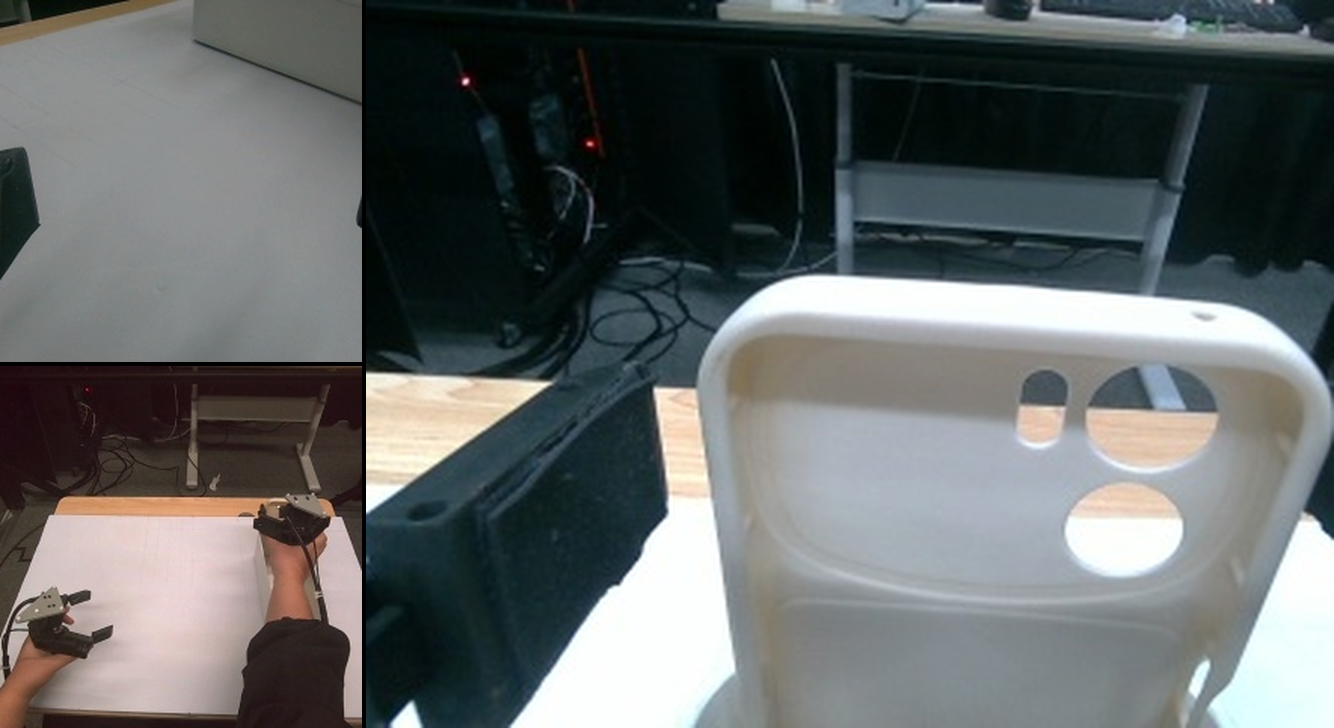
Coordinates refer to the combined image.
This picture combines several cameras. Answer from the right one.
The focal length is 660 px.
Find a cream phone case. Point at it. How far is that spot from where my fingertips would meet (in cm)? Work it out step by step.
Where the fingertips would meet: pixel (978, 403), depth ≈ 11.2 cm
Cream phone case: pixel (1015, 517), depth ≈ 10.2 cm
Ahead = object depth - fingertip depth = 10.2 - 11.2 = -1.0 cm
Right of the fingertips ≈ 0.5 cm
Down from the fingertips ≈ 1.7 cm
Straight-line distance = √(ahead² + right² + down²) = √((-1.0)² + 0.5² + 1.7²) = 2.0 cm
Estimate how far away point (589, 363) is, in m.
1.516
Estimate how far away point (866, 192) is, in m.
1.611
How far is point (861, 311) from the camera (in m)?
0.071
